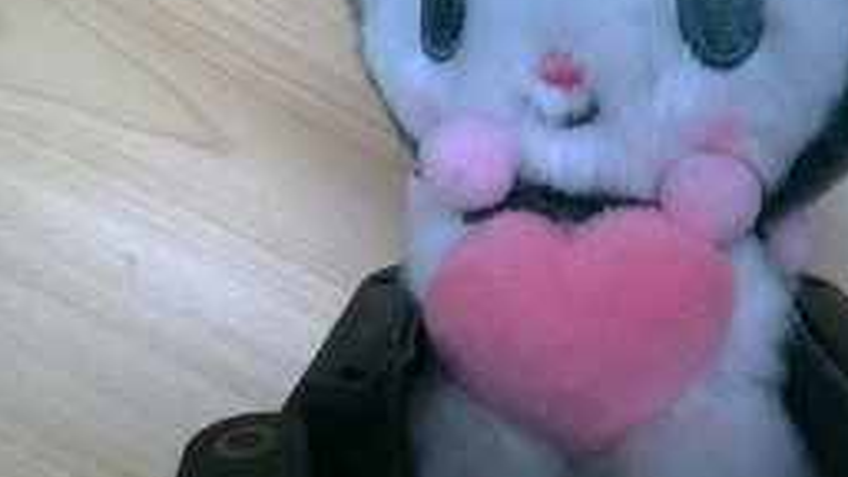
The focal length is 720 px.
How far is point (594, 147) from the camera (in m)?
0.07
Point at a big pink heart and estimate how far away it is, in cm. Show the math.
Location: (578, 316)
Edge pixels: (464, 241), (692, 382)
Apparent size = sqrt((692 - 464)^2 + (382 - 241)^2) = 268 px
Actual size: about 2.6 cm
Depth = focal length * actual size / apparent size = 720 * 2.6 / 268 = 7.0 cm
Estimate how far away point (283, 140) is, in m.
0.13
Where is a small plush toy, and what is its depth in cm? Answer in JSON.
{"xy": [654, 54], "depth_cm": 6.3}
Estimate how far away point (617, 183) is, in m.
0.07
